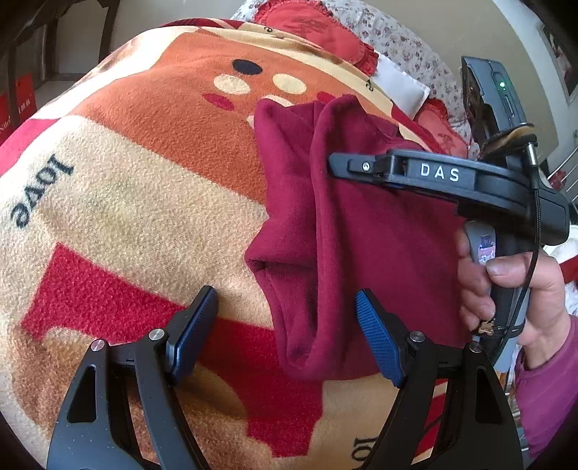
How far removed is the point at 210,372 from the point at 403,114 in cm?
47.3

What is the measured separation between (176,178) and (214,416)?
0.446 ft

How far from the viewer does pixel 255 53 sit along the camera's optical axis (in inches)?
8.46

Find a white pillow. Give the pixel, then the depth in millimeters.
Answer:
(397, 86), 588 millimeters

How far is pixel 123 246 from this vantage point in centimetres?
9.3

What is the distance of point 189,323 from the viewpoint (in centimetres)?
7.9

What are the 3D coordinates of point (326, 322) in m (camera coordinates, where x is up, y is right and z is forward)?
(-0.045, 0.021, 0.108)

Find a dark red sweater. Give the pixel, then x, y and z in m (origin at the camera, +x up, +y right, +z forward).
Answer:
(361, 235), at (0.000, 0.047, 0.134)

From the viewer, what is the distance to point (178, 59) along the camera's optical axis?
0.176 metres

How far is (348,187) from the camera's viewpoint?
0.142 m

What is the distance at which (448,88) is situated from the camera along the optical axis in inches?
25.35

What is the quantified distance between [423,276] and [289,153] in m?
0.128

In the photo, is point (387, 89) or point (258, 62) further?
point (387, 89)

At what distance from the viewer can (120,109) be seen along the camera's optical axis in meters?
0.114

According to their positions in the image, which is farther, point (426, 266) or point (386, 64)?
point (386, 64)

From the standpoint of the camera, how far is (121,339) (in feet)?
0.245

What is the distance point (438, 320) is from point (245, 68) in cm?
30.4

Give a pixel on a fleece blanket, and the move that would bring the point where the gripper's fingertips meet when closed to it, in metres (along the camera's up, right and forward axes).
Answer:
[144, 173], offset (0.073, -0.087, -0.018)

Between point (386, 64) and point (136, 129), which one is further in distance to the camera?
point (386, 64)

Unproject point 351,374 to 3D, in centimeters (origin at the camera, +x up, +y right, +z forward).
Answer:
(-8.0, 3.8, 10.6)
